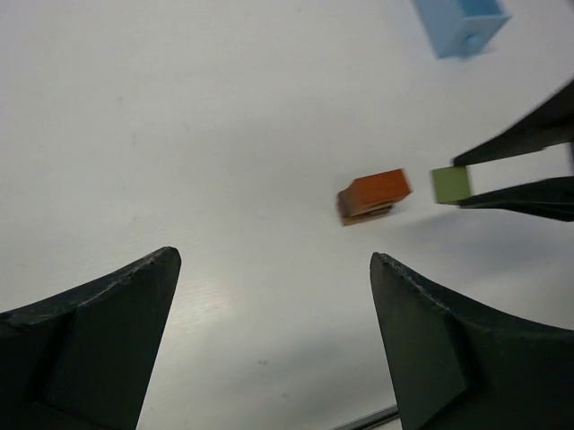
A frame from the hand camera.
Q1. Does pixel (532,258) or pixel (541,124) sit farther from the camera? Answer in JSON.
A1. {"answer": "pixel (532,258)"}

Q2. Tell which is farther away: pixel (286,173) or pixel (484,399). Answer in JSON.
A2. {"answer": "pixel (286,173)"}

Q3. What's the length of the vector from pixel (532,258) to pixel (484,399)? [centimeters] Answer in JSON.
A3. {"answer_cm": 49.2}

Q4. Estimate the distance from the camera to pixel (66,271). [centimeters] Answer in JSON.
A4. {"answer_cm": 36.8}

Q5. Let me know whether pixel (239,387) is farther from the camera than 60 centimetres. Answer in JSON.
A5. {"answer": false}

Q6. What distance is pixel (404,241) from the camera at? [centimeters] Answer in JSON.
A6. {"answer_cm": 44.1}

